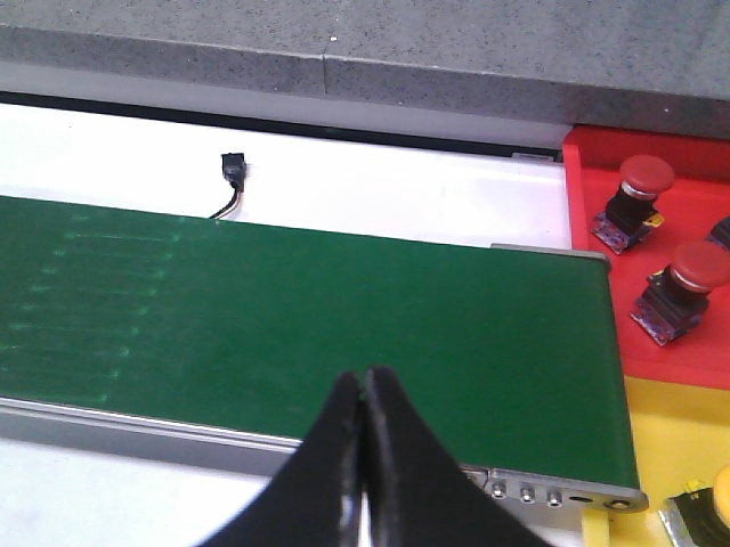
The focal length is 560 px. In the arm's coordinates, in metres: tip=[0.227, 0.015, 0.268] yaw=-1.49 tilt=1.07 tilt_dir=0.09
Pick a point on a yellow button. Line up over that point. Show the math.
Yellow button: at (721, 490)
Going straight down, the gripper lands: below the picture
Offset right in the picture ≈ 0.167 m
Offset up in the picture ≈ 0.043 m
Picture right, in the arm's axes = (cos(yaw), sin(yaw)) = (cos(-1.49), sin(-1.49)) = (0.081, -0.997)
Picture up, in the arm's axes = (-sin(yaw), cos(yaw)) = (0.997, 0.081)
Move = offset right × picture right + offset up × picture up = 0.167 × (0.081, -0.997) + 0.043 × (0.997, 0.081) = (0.056, -0.163) m
New position = tip + move = (0.227, 0.015) + (0.056, -0.163) = (0.283, -0.148) m
Length of the move = √(0.056² + (-0.163)²) = 0.172 m
Lined up to begin with (within 0.02 m)? 0.172 ≥ 0.02, so no
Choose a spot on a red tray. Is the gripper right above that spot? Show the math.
Red tray: at (696, 359)
Going straight down, the gripper lands: below the picture
Offset right in the picture ≈ 0.224 m
Offset up in the picture ≈ 0.155 m
Picture right, in the arm's axes = (cos(yaw), sin(yaw)) = (cos(-1.49), sin(-1.49)) = (0.081, -0.997)
Picture up, in the arm's axes = (-sin(yaw), cos(yaw)) = (0.997, 0.081)
Move = offset right × picture right + offset up × picture up = 0.224 × (0.081, -0.997) + 0.155 × (0.997, 0.081) = (0.173, -0.211) m
New position = tip + move = (0.227, 0.015) + (0.173, -0.211) = (0.400, -0.196) m
Length of the move = √(0.173² + (-0.211)²) = 0.273 m
Lined up (within 0.02 m)? 0.273 ≥ 0.02, so no
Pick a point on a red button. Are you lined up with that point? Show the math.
Red button: at (647, 173)
Going straight down, the gripper lands: below the picture
Offset right in the picture ≈ 0.199 m
Offset up in the picture ≈ 0.263 m
Picture right, in the arm's axes = (cos(yaw), sin(yaw)) = (cos(-1.49), sin(-1.49)) = (0.081, -0.997)
Picture up, in the arm's axes = (-sin(yaw), cos(yaw)) = (0.997, 0.081)
Move = offset right × picture right + offset up × picture up = 0.199 × (0.081, -0.997) + 0.263 × (0.997, 0.081) = (0.278, -0.177) m
New position = tip + move = (0.227, 0.015) + (0.278, -0.177) = (0.505, -0.162) m
Length of the move = √(0.278² + (-0.177)²) = 0.330 m
Lined up (within 0.02 m)? 0.330 ≥ 0.02, so no
